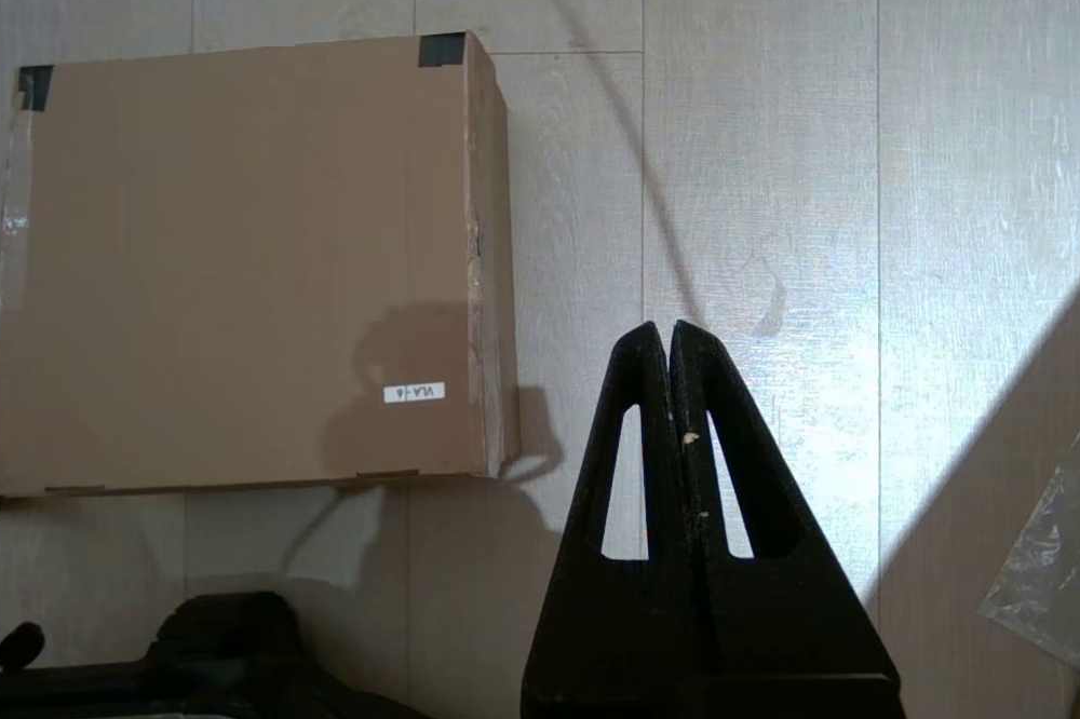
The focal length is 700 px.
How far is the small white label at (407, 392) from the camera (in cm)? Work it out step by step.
Actual span ~ 4.3 cm
Endpoints: (383, 395), (444, 390)
Apparent span = sqrt((444 - 383)**2 + (395 - 390)**2) = 61 px
Depth = focal length * actual span / apparent span = 700 * 4.3 / 61 = 49.3 cm
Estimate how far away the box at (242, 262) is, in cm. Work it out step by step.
Actual span ~ 32.7 cm
Endpoints: (233, 51), (252, 485)
Apparent span = sqrt((252 - 233)**2 + (485 - 51)**2) = 434 px
Depth = focal length * actual span / apparent span = 700 * 32.7 / 434 = 52.7 cm
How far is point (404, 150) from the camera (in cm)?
51.3
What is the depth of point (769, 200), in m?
0.662
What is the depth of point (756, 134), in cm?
66.3
